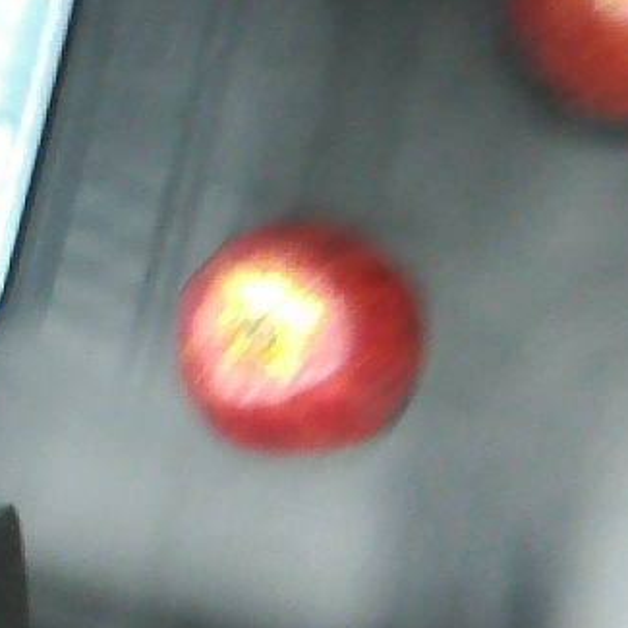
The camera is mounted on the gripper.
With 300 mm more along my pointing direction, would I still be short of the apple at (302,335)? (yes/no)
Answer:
No.
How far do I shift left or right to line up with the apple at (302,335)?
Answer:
18 mm left.
